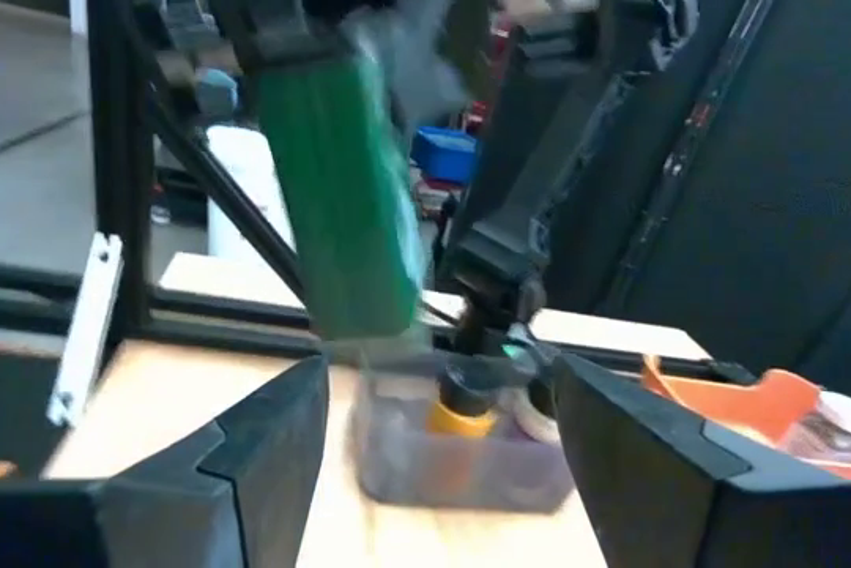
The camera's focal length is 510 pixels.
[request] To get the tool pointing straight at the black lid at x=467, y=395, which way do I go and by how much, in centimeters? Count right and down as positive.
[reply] (+4.4, +13.9)
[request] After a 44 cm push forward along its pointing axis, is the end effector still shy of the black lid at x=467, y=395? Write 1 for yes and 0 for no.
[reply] 0
